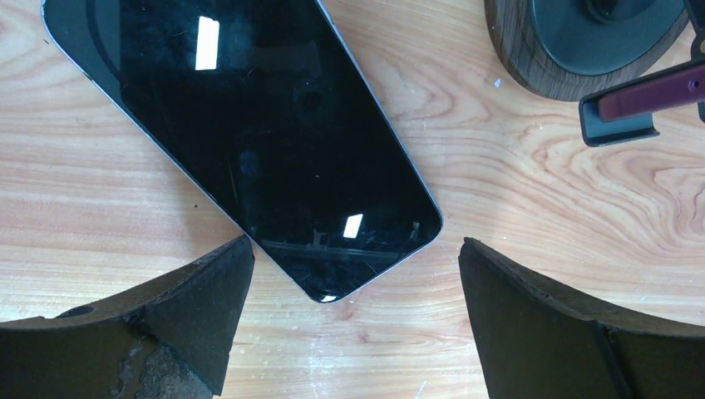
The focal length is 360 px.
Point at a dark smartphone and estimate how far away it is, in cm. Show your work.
Position in the image: (231, 75)
Endpoints: (186, 173), (333, 25)
Size in the image = sqrt((333 - 186)^2 + (173 - 25)^2) = 209 px
Physical size ≈ 7.4 cm
Depth = focal length * physical size / size in the image = 360 * 7.4 / 209 = 12.7 cm
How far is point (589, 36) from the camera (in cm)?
13.5
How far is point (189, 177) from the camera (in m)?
0.134
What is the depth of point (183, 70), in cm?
11.4
